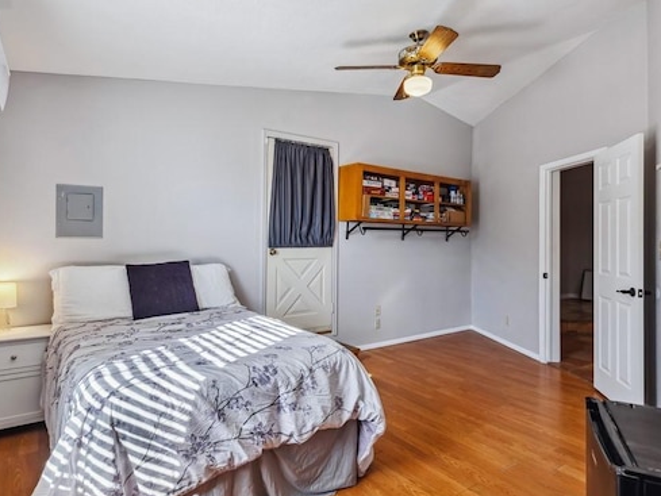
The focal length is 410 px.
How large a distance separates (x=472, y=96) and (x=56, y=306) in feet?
15.4

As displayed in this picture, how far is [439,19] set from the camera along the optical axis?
9.34 feet

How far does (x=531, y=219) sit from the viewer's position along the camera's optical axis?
14.8 feet

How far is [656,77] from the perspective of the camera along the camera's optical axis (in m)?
3.02

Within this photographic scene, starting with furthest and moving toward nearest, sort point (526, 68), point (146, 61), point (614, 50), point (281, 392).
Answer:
point (526, 68)
point (614, 50)
point (146, 61)
point (281, 392)

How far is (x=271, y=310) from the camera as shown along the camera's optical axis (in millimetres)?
4031

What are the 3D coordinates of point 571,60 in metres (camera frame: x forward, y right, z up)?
(3.91, 2.30, 1.80)

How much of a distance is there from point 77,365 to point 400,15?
2.80 m

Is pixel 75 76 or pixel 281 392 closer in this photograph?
pixel 281 392

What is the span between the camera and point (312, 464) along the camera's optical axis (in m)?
2.06

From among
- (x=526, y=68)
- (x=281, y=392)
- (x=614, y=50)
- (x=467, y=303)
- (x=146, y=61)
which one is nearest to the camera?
(x=281, y=392)

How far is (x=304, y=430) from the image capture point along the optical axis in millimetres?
1910

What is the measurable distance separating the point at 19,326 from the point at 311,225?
8.46ft

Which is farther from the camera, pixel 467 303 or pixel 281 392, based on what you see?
pixel 467 303

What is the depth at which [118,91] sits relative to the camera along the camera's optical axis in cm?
318

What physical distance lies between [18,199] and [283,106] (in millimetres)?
2376

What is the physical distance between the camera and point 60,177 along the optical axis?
9.79 feet

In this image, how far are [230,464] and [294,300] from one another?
2.52 m

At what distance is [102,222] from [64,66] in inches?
45.3

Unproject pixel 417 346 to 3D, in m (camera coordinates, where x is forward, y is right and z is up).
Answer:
(4.83, 1.00, -1.14)

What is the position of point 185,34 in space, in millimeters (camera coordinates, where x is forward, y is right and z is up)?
(2582, -947, 1397)

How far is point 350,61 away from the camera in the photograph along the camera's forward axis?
3.40m
